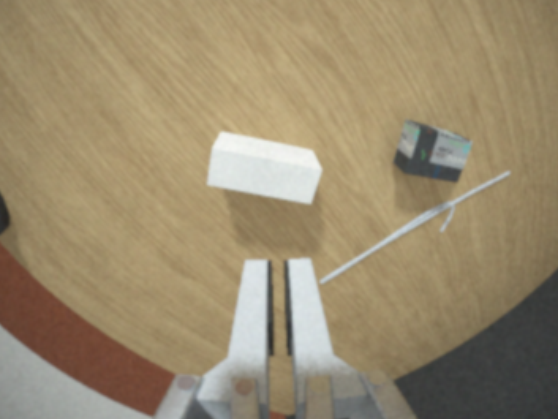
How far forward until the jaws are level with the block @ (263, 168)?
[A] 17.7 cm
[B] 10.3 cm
[B] 10.3 cm
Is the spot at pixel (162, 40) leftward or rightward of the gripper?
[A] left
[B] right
[A] left
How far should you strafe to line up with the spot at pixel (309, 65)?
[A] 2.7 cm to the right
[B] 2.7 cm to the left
[A] 2.7 cm to the right
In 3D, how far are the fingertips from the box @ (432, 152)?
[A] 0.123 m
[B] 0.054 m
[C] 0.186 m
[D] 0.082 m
[C] 0.186 m
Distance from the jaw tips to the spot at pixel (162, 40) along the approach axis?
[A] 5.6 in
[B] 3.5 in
[A] 5.6 in
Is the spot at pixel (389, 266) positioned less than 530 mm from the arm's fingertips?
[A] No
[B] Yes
[B] Yes
